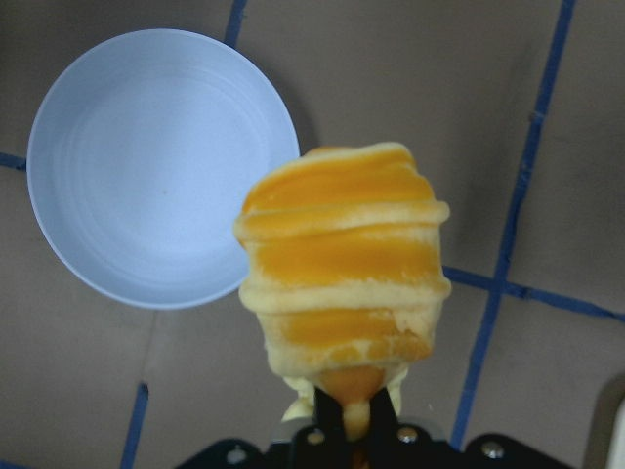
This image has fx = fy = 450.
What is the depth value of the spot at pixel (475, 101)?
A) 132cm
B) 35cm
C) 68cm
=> B)
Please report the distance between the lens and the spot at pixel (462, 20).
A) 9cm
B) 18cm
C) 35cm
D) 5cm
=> C)
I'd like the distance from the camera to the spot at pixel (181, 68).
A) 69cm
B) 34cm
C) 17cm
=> B)
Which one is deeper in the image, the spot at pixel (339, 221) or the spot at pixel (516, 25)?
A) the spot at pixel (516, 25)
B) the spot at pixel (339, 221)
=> A)
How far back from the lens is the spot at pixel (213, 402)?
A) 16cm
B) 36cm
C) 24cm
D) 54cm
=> B)
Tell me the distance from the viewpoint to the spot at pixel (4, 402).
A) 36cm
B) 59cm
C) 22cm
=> A)
